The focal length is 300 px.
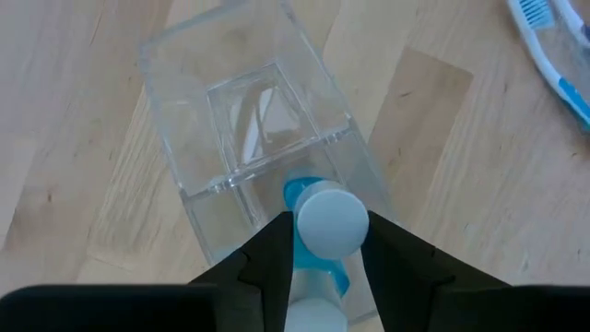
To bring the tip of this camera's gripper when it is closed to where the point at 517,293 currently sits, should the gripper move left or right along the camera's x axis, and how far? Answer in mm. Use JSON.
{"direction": "right", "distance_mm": 18}

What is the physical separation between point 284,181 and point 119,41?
0.123 m

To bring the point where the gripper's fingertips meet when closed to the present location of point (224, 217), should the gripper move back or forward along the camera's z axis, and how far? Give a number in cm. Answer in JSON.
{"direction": "forward", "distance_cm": 7.0}

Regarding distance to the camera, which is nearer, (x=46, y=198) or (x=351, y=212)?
(x=351, y=212)

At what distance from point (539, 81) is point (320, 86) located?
0.449 ft

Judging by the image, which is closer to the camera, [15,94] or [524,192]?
[15,94]

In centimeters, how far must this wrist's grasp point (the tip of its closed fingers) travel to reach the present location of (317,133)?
7.9

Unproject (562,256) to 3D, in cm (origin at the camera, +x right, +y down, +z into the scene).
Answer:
(17.4, 5.8, 19.4)

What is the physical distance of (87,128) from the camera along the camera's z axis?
17.0cm

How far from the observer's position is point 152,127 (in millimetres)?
172

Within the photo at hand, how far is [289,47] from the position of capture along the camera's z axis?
17.2 centimetres

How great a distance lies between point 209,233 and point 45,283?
107 mm

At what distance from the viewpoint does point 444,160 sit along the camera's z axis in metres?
0.184

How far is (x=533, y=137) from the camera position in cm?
18.6

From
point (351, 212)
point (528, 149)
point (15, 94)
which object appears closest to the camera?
point (351, 212)

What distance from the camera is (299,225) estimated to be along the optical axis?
0.302ft

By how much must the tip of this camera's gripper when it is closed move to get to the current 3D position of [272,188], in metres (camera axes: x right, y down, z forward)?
(-0.025, -0.007, 0.070)

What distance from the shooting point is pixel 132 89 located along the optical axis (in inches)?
6.68

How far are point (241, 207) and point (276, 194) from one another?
0.022 metres

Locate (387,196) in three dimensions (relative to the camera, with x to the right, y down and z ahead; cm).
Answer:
(5.5, 1.7, 18.3)

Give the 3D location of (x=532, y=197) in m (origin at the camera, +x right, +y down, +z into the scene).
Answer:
(0.151, 0.018, 0.189)

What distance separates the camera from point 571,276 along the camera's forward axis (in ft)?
0.641

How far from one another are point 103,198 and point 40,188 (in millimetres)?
36

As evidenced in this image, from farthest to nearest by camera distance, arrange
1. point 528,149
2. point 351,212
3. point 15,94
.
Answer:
1. point 528,149
2. point 15,94
3. point 351,212

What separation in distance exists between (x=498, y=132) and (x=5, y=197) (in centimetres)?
29.7

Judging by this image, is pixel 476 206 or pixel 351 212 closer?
pixel 351 212

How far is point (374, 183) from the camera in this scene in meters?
0.182
